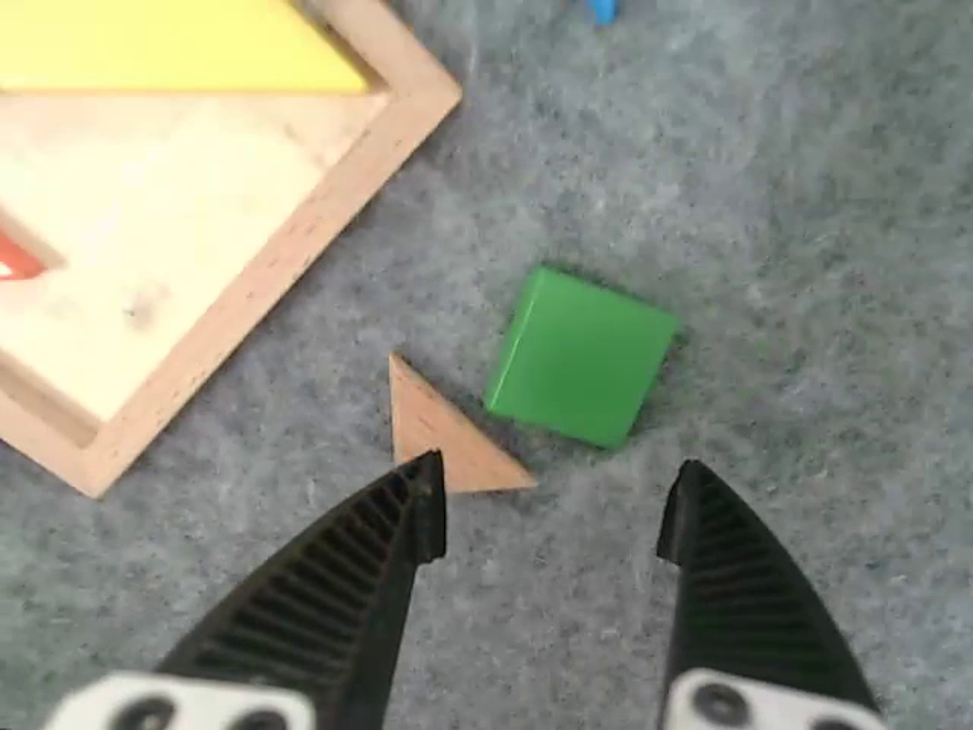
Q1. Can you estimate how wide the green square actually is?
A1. 0.036 m.

